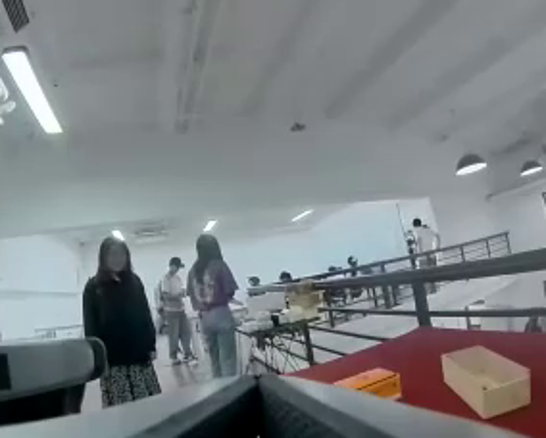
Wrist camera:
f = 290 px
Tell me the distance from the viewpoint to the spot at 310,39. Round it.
3.1 meters.
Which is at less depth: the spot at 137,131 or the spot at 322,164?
The spot at 137,131.
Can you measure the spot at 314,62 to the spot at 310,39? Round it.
0.4 meters.
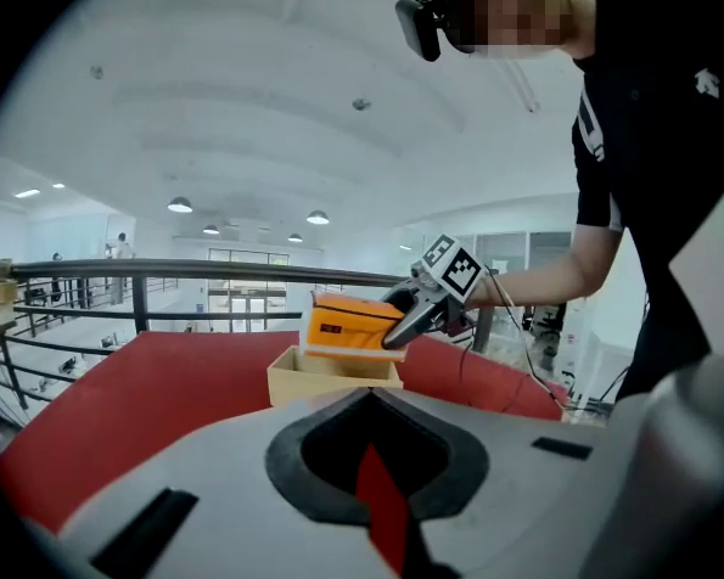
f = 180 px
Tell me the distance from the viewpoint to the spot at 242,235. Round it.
5.4 meters.
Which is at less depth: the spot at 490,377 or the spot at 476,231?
The spot at 490,377.
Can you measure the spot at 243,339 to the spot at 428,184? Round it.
3.5 meters.
